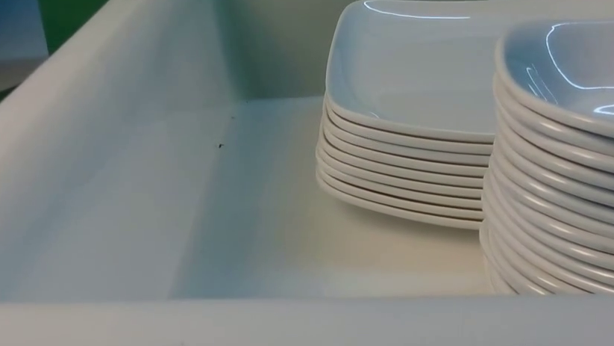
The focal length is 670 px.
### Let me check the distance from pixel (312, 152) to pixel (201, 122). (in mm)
Approximately 89 mm.

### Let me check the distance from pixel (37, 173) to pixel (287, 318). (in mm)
Approximately 149 mm.

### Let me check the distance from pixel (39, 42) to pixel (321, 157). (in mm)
Approximately 529 mm.

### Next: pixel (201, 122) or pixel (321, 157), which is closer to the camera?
Pixel (321, 157).

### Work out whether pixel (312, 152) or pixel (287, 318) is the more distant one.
Pixel (312, 152).

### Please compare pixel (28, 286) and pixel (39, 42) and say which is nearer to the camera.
Pixel (28, 286).

